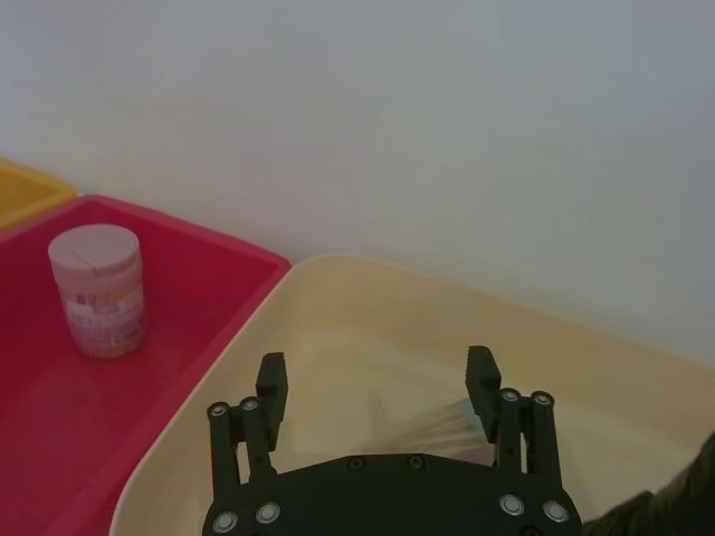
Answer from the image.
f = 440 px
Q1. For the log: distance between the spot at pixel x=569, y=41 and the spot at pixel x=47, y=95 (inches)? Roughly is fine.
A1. 18

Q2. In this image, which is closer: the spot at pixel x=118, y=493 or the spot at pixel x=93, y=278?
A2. spot at pixel x=118, y=493

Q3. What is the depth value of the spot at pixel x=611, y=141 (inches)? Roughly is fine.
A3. 12

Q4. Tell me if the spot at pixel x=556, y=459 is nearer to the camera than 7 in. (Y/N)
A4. Y

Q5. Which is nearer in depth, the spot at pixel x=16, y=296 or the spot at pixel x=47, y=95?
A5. spot at pixel x=16, y=296

